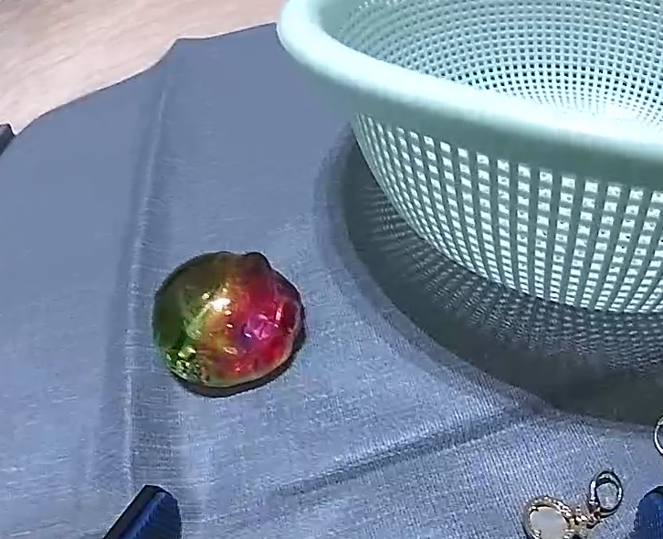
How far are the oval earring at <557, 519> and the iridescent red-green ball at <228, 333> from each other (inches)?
approximately 4.0 inches
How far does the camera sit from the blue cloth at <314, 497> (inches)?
approximately 5.3 inches
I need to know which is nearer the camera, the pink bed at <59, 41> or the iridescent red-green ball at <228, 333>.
the iridescent red-green ball
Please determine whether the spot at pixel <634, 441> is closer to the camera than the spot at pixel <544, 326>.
yes
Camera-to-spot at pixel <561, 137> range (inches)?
approximately 3.6 inches
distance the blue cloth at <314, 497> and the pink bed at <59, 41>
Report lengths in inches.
approximately 23.6 inches
